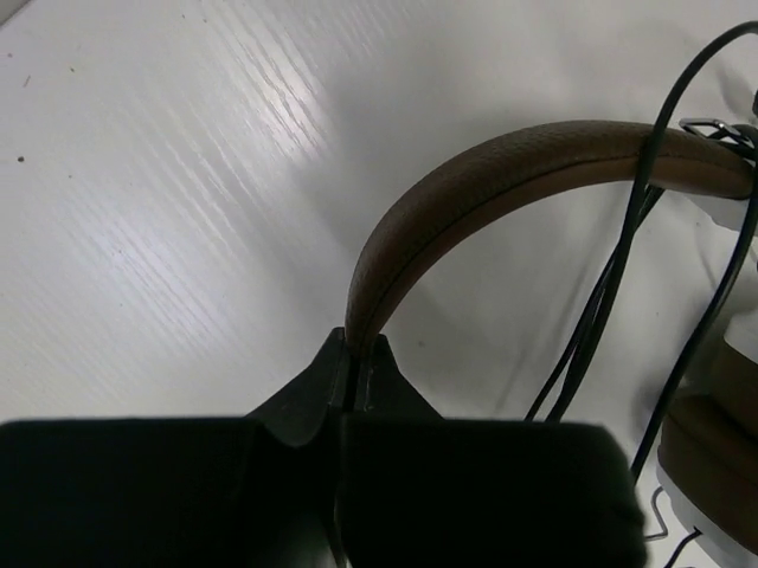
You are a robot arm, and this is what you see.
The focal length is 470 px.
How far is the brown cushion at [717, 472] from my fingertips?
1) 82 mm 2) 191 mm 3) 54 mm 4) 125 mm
4) 125 mm

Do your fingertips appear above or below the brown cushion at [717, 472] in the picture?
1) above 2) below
1) above

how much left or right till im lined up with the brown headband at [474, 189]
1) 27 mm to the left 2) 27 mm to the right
2) 27 mm to the right

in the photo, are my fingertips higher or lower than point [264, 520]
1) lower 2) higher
2) higher

